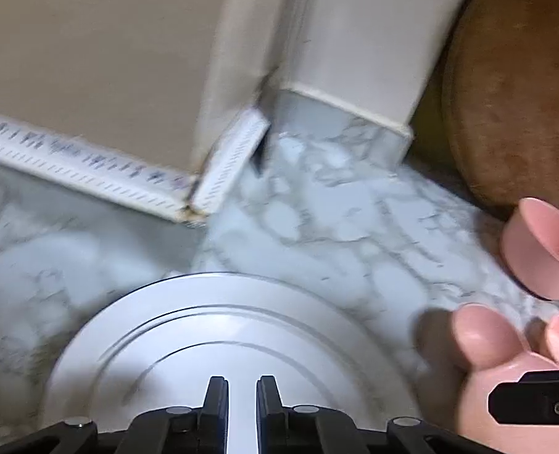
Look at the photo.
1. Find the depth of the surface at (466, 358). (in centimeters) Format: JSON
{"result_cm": 29.6}
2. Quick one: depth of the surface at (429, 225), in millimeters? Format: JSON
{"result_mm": 459}
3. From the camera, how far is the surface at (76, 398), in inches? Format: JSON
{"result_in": 7.8}
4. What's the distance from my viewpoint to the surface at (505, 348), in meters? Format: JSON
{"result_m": 0.326}
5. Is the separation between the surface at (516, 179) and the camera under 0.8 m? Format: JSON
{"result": true}
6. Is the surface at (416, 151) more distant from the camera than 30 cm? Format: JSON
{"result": true}
